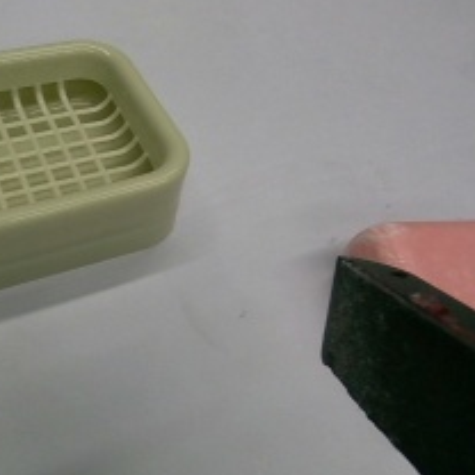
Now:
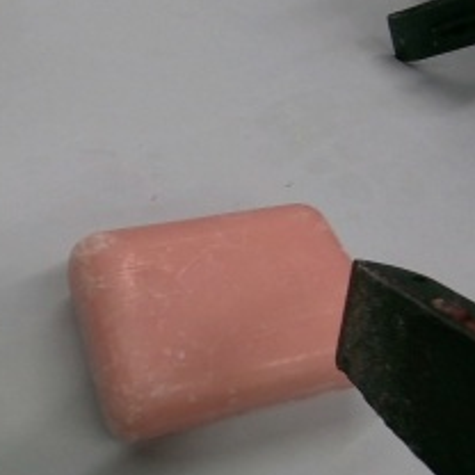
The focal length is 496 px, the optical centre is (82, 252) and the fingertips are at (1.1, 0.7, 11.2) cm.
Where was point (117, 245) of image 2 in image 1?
[407, 233]
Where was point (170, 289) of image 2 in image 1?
[456, 271]
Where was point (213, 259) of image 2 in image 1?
out of view
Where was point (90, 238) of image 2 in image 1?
[381, 226]
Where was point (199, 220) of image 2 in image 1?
[466, 222]
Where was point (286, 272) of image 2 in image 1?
out of view
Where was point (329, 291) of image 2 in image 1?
out of view
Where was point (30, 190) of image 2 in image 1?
[286, 189]
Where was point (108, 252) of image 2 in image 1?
[401, 237]
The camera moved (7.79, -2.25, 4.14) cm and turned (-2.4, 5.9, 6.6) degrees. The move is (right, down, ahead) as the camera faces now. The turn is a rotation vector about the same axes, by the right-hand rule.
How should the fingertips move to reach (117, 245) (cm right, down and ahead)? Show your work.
In image 1: (407, 233)
Lens distortion: small
Without the rotation = (407, 233) rotated by (2.4, -5.9, -6.6) degrees = (334, 181)
Disparity in x = 334 - 117 = 217 px
Pixels from centre = 334 - 82 = 252 px
Depth = (focal length * move right - pixels from centre * move ahead) / disparity = (496 * 7.79 - 252 * 4.14) / 217 = (3863.84 - 1043.28) / 217 = 2820.56 / 217 = 13.0 cm
Right of the camera = (x - centre x) * depth / focal length = (117 - 82) * 13.0 / 496 = 0.9 cm
Down from the camera = (y - centre y) * depth / focal length = (245 - 252) * 13.0 / 496 = -0.2 cm
From the fingertips = (right, down, depth) - fingertips = (0.9, -0.2, 13.0) - (1.1, 0.7, 11.2) = (-0.2, -0.9, 1.8) cm
Would the fingertips close on that exact spot? no
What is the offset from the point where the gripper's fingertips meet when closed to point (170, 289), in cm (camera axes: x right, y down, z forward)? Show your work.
In image 1: (456, 271)
Lens distortion: small
Without the rotation = (456, 271) rotated by (2.4, -5.9, -6.6) degrees = (380, 212)
Disparity in x = 380 - 170 = 210 px
Pixels from centre = 380 - 82 = 298 px
Depth = (focal length * move right - pixels from centre * move ahead) / disparity = (496 * 7.79 - 298 * 4.14) / 210 = (3863.84 - 1233.72) / 210 = 2630.12 / 210 = 12.5 cm
Right of the camera = (x - centre x) * depth / focal length = (170 - 82) * 12.5 / 496 = 2.2 cm
Down from the camera = (y - centre y) * depth / focal length = (289 - 252) * 12.5 / 496 = 0.9 cm
From the fingertips = (right, down, depth) - fingertips = (2.2, 0.9, 12.5) - (1.1, 0.7, 11.2) = (1.1, 0.2, 1.3) cm
Would the fingertips close on that exact spot? maybe
